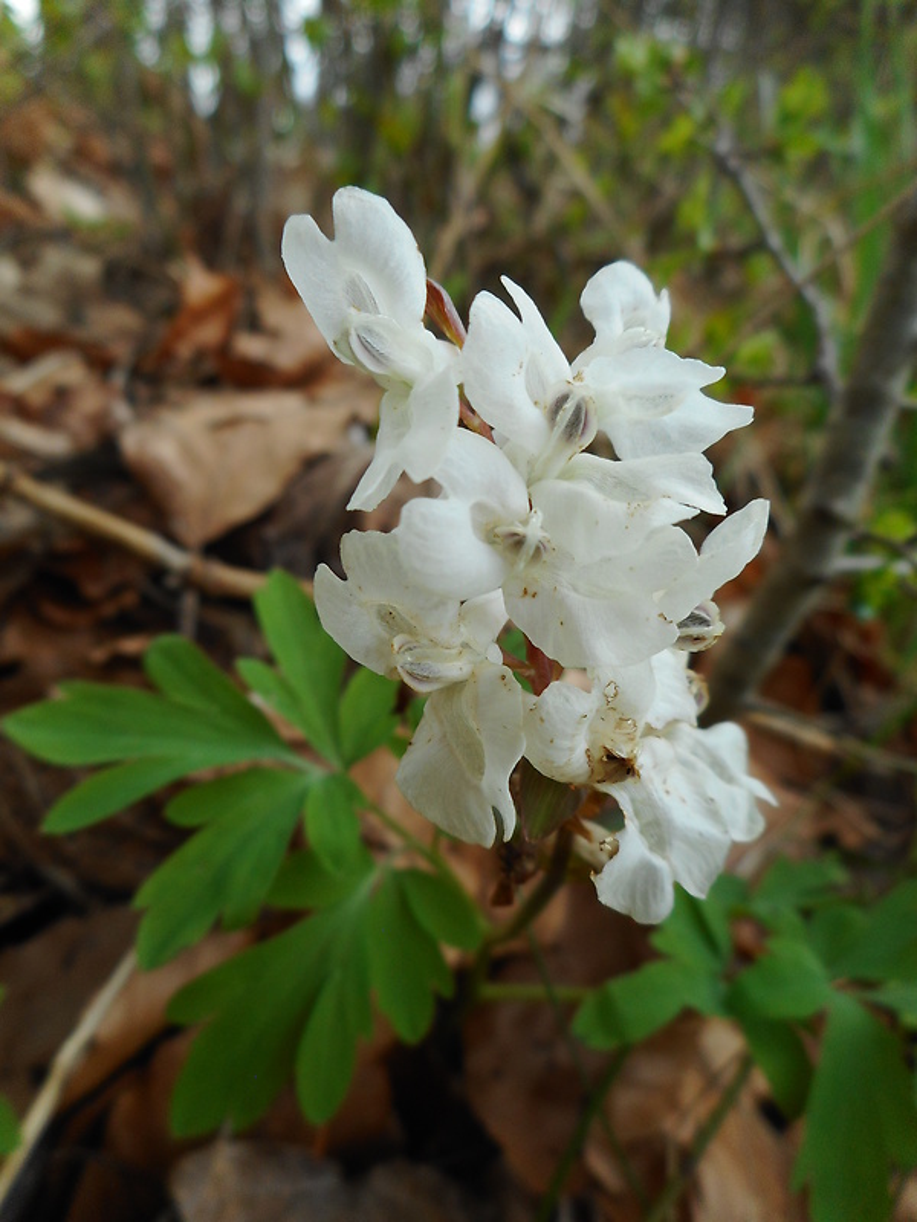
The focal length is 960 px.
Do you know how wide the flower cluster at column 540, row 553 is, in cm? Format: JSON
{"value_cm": 3.4}
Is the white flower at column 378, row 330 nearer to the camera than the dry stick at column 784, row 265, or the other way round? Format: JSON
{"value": "white flower"}
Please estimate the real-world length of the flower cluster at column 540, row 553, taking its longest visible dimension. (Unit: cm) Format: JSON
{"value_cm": 5.7}
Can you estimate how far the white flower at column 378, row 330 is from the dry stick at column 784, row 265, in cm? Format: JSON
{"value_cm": 8.9}
